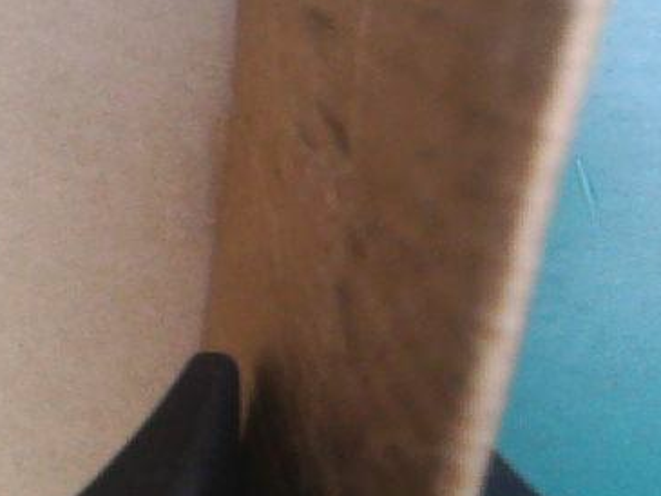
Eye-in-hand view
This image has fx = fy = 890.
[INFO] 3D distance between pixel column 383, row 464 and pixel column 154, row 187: 0.095 meters.
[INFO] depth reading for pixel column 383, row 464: 0.084 meters.
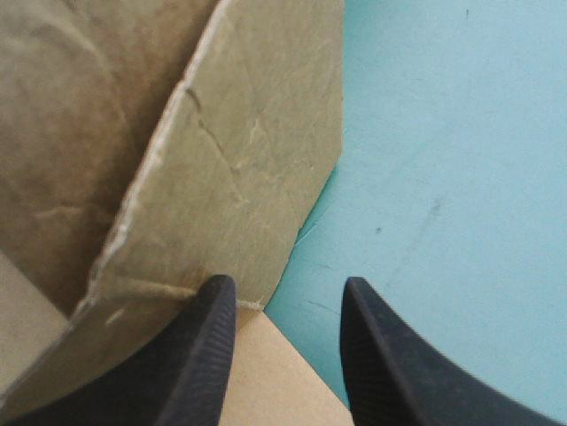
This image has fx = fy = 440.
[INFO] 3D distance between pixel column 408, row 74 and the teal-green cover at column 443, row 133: 0.046 meters.
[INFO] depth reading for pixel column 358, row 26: 0.298 meters.
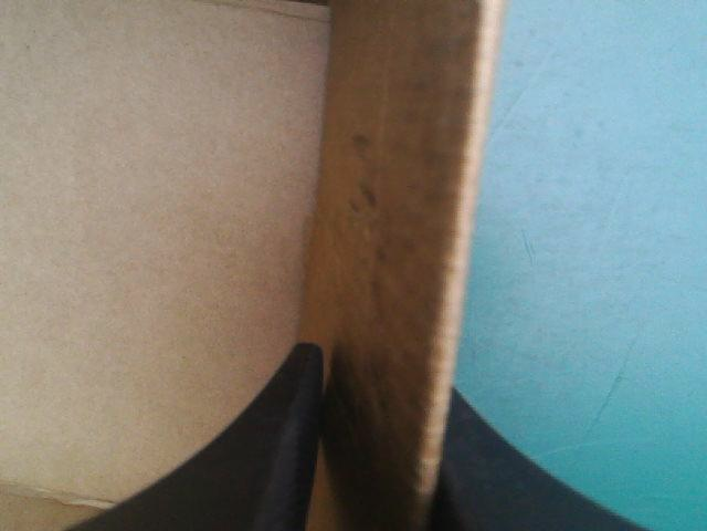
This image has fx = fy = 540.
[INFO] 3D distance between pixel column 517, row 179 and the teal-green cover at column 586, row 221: 0.027 meters.
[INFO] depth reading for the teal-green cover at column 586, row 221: 0.182 meters.
